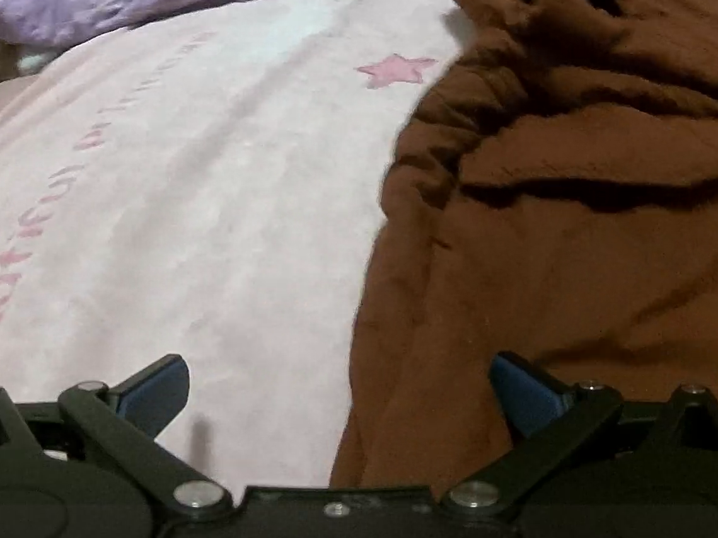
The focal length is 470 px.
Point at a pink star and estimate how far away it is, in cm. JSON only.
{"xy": [396, 68], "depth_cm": 31.4}
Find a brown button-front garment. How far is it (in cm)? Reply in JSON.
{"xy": [606, 200], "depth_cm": 16.8}
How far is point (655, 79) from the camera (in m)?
0.192
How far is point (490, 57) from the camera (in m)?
0.214
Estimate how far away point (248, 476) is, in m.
0.138
